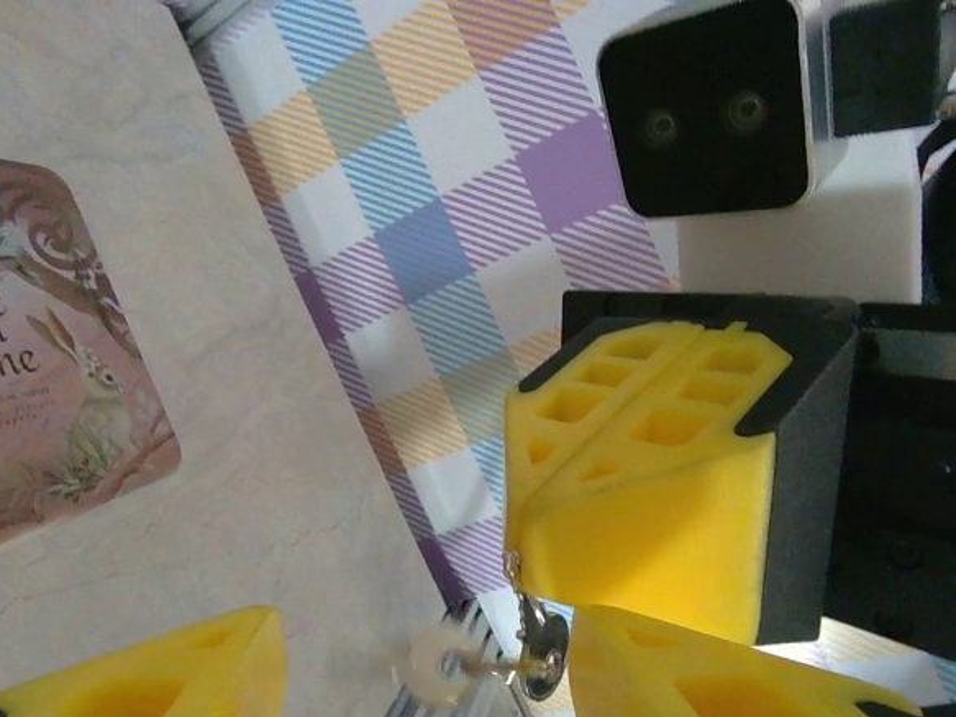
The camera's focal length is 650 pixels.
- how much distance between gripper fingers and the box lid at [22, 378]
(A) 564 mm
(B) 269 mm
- B
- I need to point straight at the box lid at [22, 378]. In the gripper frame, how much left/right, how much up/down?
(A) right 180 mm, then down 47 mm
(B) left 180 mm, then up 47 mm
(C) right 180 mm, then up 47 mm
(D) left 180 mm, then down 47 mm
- D
